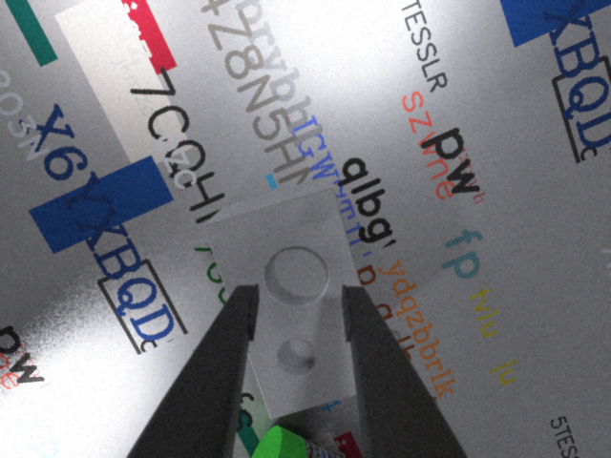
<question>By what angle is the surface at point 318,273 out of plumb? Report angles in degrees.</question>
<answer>Around 90°.</answer>
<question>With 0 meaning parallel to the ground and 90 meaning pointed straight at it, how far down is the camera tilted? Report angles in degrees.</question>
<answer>Around 79°.</answer>
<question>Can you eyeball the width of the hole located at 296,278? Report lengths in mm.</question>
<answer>Around 26 millimeters.</answer>
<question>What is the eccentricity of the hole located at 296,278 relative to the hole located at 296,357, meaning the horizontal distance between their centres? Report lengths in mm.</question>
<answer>Around 34 millimeters.</answer>
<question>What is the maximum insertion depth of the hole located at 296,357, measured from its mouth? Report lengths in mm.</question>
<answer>Around 6 millimeters.</answer>
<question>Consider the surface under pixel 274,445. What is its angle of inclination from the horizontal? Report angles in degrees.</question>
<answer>Around 90°.</answer>
